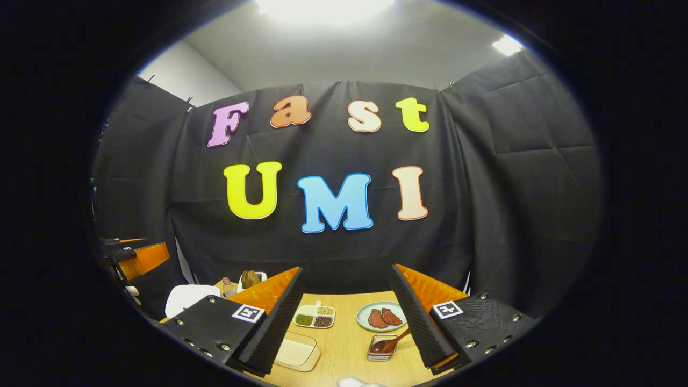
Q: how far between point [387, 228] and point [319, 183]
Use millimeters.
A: 412 mm
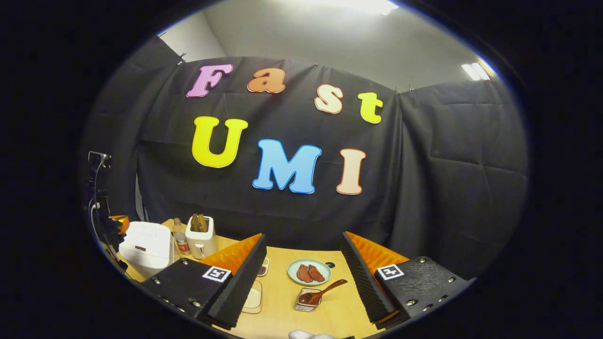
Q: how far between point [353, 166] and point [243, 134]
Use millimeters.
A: 655 mm
